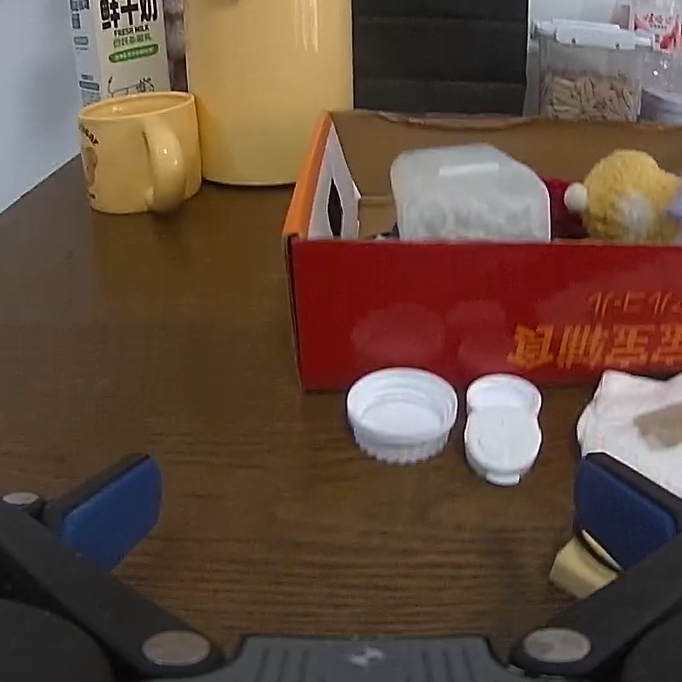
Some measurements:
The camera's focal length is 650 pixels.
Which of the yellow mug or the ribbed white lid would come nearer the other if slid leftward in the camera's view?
the ribbed white lid
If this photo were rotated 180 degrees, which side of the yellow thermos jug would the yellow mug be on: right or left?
right
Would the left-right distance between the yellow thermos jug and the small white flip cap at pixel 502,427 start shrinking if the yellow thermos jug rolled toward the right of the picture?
yes
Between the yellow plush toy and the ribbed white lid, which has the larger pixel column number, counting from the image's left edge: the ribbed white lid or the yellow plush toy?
the yellow plush toy
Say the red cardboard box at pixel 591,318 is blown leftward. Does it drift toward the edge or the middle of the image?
the middle
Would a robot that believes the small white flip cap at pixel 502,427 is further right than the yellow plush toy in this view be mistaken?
yes
